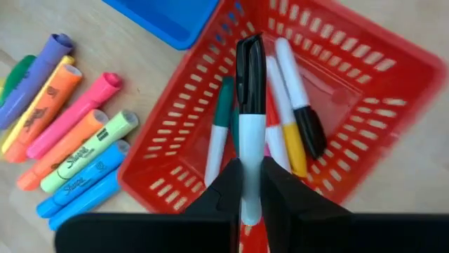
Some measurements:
With the gripper at the image centre, which of its sides is more likely to bump the blue marker at (105, 164), left or right? Answer: left
To slide the green marker at (123, 122) toward the centre of the photo, which side of it should I push, left or right? Answer: left
Is the claim 'the blue marker at (105, 164) is not on the right side of the photo' correct? Answer: yes
